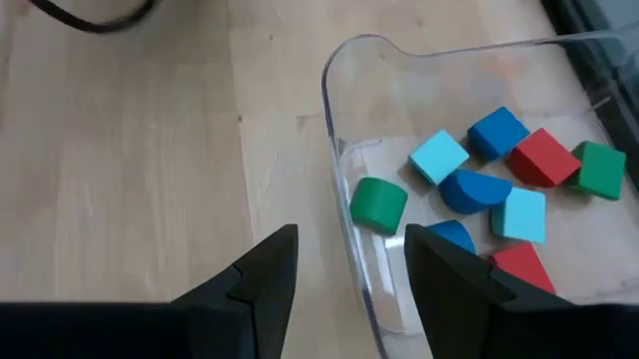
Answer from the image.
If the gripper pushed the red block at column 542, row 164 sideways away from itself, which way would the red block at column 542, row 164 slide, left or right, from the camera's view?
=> right
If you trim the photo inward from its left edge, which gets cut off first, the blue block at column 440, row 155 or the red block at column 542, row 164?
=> the blue block
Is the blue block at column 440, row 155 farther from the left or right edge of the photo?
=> left
